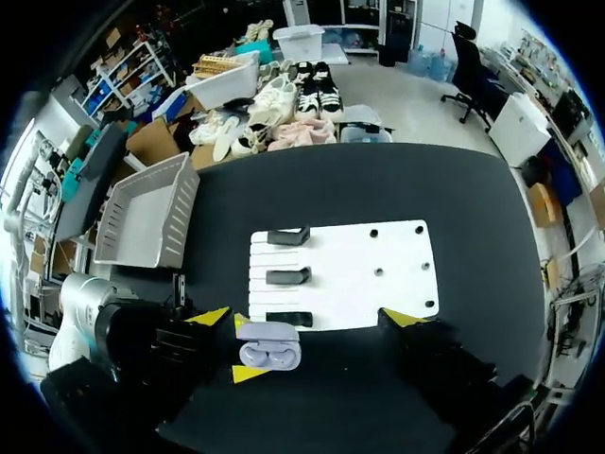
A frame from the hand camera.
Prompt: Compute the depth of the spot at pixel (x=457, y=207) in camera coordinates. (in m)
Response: 0.304 m

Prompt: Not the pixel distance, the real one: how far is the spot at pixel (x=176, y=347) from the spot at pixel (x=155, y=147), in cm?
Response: 158.0 cm

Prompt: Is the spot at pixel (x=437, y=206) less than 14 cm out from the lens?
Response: No

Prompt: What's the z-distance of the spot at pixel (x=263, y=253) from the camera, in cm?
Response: 31.8 cm

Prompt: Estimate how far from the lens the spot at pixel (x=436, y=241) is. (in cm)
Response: 29.2 cm

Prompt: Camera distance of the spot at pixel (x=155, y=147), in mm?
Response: 1023 mm

